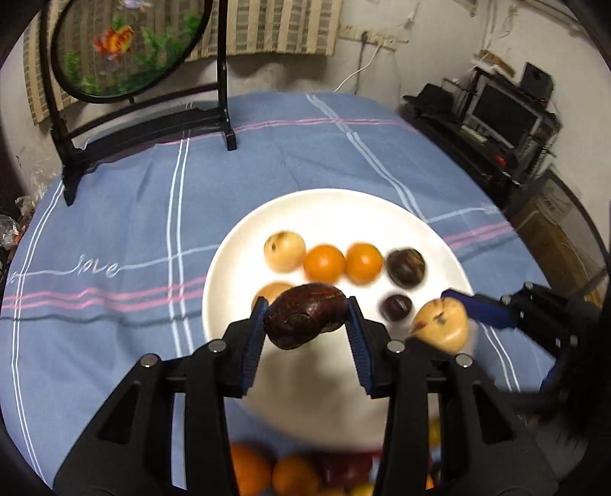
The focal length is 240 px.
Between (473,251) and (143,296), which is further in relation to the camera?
(473,251)

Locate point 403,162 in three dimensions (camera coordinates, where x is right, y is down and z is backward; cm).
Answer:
(17.2, -14.0, -37.1)

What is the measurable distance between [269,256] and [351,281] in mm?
84

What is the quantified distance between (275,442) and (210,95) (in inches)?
44.16

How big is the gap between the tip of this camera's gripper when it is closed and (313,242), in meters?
0.122

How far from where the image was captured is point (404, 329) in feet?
0.653

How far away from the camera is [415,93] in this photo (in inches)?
42.36

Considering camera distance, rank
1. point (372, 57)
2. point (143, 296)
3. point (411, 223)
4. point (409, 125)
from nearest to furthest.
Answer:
point (143, 296) < point (411, 223) < point (409, 125) < point (372, 57)

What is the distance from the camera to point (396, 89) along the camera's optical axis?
1.043 m

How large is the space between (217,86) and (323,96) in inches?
11.98

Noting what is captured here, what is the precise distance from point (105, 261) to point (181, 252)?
0.107 m

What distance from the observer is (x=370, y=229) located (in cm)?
26.4

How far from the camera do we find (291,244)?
204 mm

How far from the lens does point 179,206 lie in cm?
26.9

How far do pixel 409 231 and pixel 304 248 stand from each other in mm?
131

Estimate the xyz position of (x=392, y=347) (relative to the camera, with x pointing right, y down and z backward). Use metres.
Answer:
(0.031, 0.038, -0.074)

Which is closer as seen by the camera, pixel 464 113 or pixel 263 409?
pixel 263 409

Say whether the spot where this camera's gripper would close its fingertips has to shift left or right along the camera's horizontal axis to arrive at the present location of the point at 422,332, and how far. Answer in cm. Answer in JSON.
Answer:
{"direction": "right", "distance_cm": 7.3}

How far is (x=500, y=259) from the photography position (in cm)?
26.4

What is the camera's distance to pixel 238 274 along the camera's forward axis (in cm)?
20.4

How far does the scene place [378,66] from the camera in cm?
92.0

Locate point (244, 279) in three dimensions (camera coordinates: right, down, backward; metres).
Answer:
(-0.055, 0.034, -0.206)

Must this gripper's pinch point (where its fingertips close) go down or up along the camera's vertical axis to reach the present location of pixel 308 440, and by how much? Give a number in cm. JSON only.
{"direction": "down", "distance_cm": 9.7}

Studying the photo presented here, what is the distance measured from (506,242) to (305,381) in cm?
38.0

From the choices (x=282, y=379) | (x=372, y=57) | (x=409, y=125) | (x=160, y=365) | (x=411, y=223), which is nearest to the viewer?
(x=160, y=365)

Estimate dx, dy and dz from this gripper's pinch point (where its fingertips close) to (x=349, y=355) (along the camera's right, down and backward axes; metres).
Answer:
(0.038, 0.062, -0.052)
